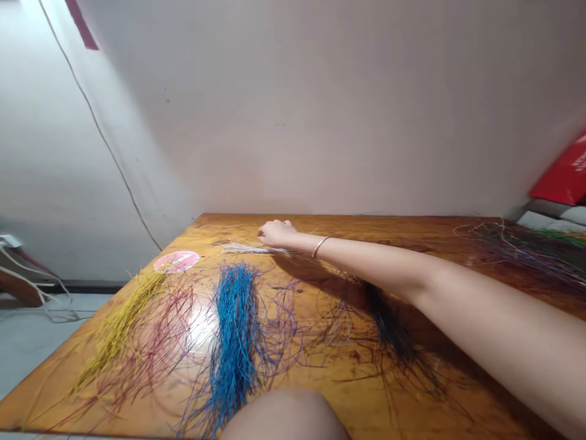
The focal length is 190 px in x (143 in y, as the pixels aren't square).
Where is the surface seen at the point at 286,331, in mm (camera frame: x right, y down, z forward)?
(-12, 249, 319)

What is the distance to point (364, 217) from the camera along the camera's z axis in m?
0.805

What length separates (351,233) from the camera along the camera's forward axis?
0.662m

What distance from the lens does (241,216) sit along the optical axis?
2.553 ft

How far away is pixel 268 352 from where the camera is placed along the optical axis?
0.936ft

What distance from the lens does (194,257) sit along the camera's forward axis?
502mm

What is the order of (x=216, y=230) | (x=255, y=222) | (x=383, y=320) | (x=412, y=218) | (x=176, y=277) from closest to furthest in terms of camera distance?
(x=383, y=320) < (x=176, y=277) < (x=216, y=230) < (x=255, y=222) < (x=412, y=218)

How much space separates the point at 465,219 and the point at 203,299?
938mm

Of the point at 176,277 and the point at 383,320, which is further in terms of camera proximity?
the point at 176,277

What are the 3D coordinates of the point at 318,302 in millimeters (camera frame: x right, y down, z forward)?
(50, 215, 378)

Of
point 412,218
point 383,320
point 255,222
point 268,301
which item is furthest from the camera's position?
point 412,218

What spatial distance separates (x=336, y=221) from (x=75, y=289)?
1774 mm

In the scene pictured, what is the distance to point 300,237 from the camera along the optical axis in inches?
14.71

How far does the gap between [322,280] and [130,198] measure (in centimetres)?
79.7

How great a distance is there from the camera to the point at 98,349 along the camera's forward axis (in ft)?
0.864

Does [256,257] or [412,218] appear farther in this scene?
[412,218]

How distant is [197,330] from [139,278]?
22.0cm

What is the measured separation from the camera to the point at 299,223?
713 millimetres

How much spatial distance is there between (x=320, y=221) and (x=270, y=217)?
0.666 ft

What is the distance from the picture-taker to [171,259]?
0.488 metres

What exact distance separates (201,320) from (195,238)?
13.39 inches

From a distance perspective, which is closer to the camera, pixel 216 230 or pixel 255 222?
pixel 216 230

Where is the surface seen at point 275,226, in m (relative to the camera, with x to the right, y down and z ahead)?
(-0.041, 0.022, 0.444)
